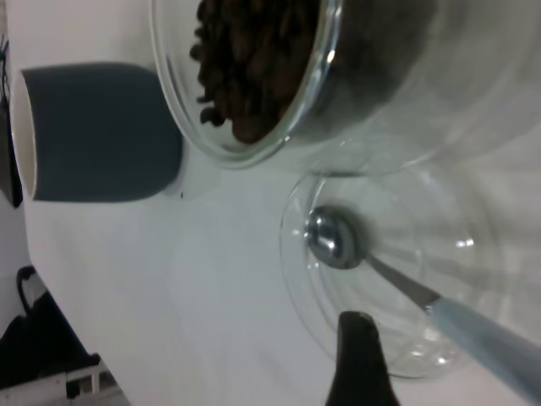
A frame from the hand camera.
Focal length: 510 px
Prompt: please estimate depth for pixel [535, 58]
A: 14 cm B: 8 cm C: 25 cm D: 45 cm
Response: A

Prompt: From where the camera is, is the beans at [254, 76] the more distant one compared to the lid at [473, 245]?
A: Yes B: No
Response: B

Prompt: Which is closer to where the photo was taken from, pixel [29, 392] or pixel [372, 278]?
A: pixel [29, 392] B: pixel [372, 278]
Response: B

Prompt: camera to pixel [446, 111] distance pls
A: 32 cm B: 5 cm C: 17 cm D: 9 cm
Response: C

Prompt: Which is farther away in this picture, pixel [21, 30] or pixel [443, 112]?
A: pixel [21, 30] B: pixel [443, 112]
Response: A

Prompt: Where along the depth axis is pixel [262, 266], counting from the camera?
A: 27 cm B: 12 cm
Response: A

